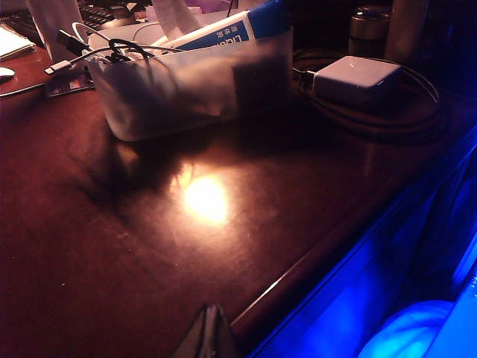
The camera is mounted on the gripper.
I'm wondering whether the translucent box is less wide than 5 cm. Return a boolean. false
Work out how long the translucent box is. 21.1 cm
